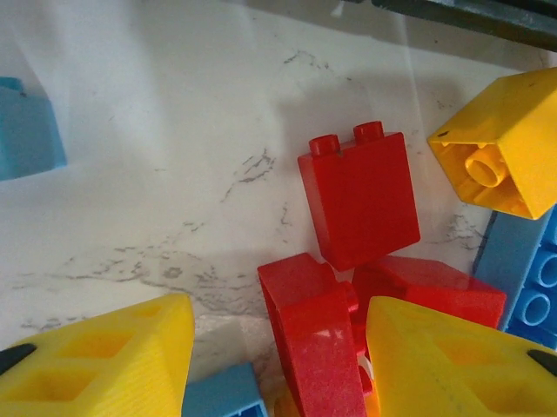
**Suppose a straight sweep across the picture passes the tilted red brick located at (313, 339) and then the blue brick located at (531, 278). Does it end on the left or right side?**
right

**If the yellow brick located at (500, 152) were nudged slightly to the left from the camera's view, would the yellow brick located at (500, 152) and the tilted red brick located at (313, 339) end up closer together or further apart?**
closer together

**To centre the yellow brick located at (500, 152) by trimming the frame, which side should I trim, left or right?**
left

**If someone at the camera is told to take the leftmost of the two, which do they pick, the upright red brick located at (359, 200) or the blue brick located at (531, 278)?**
the upright red brick

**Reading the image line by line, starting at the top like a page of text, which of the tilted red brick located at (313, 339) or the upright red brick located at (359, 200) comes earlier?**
the upright red brick

